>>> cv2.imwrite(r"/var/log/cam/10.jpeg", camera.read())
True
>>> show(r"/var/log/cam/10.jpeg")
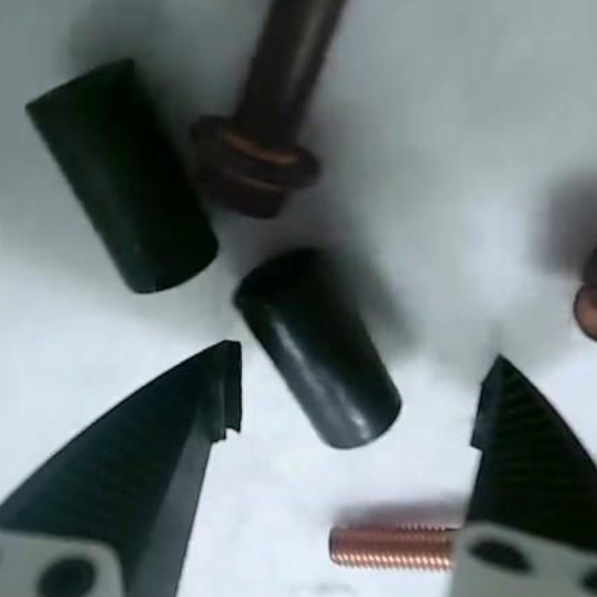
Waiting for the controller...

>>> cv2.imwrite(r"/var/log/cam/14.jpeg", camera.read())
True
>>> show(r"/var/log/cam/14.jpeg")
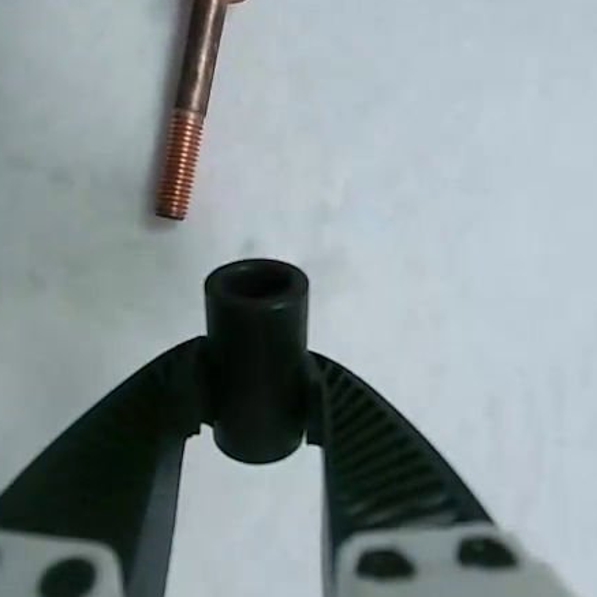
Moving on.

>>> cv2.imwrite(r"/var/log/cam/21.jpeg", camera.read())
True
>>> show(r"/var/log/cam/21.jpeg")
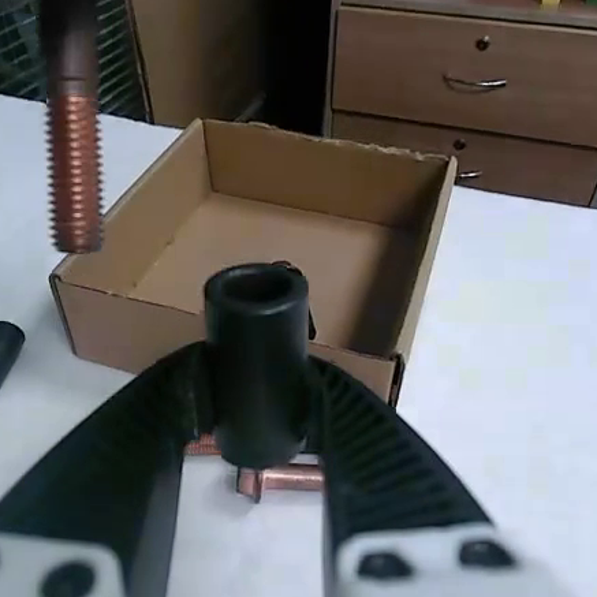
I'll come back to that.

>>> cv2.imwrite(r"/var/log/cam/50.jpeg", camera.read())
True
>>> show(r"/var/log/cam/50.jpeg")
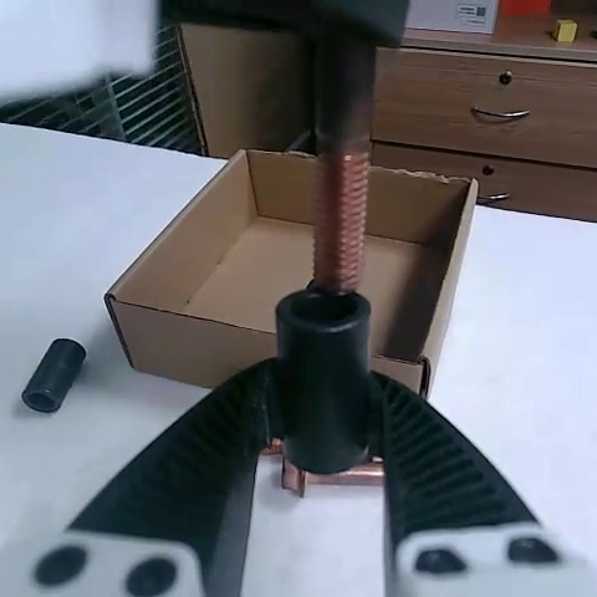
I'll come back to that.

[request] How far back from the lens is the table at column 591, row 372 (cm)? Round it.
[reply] 30
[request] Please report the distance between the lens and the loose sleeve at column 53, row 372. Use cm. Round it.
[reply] 28
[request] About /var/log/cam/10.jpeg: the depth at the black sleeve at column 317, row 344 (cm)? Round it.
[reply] 11
